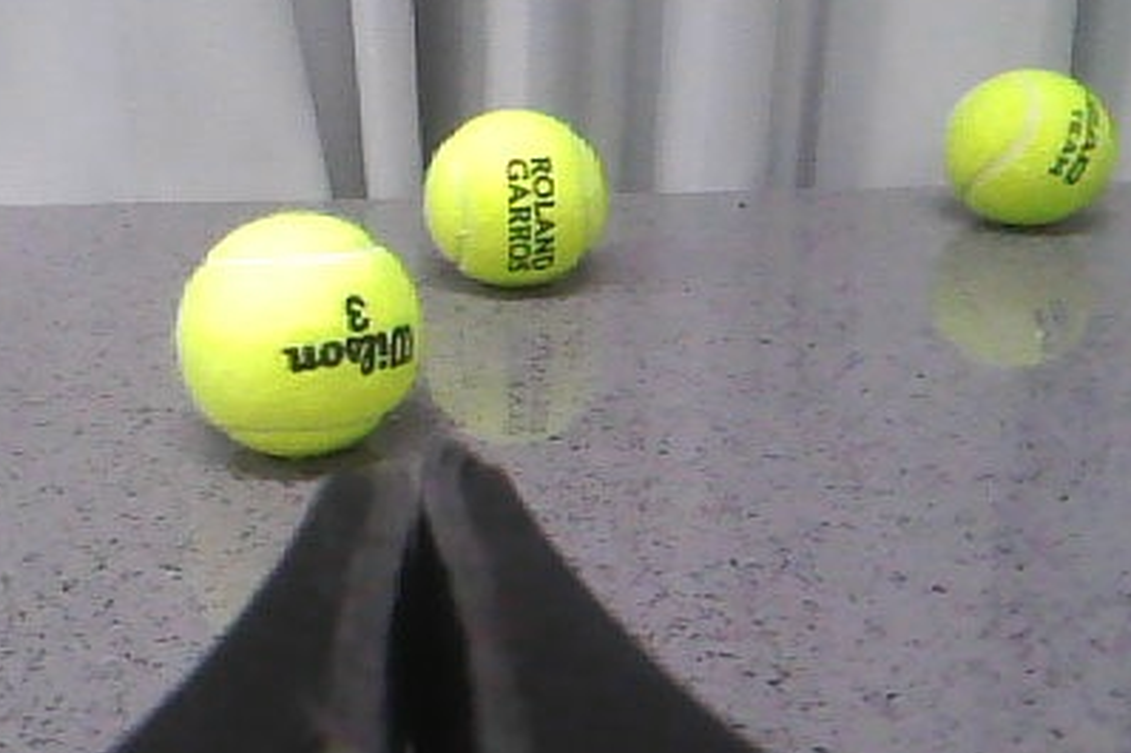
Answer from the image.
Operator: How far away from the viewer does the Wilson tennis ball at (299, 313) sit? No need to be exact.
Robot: 36 cm.
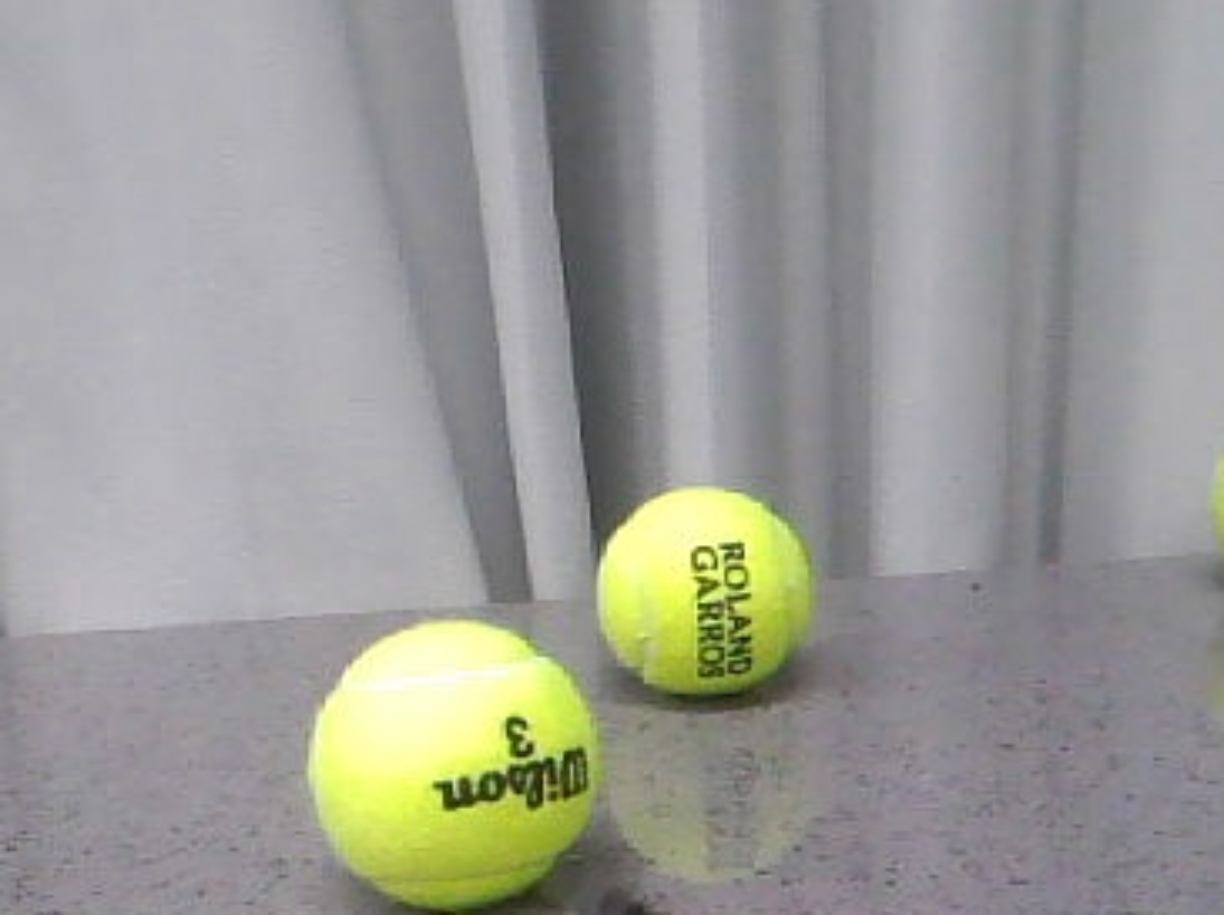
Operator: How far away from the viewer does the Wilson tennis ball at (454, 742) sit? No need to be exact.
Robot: 36 cm.
